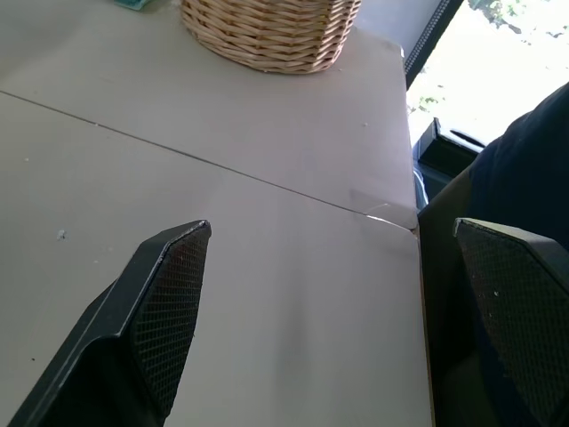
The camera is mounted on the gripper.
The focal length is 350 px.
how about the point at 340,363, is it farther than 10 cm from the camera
Yes.

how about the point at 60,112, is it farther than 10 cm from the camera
Yes.

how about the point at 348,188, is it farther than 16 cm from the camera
Yes.

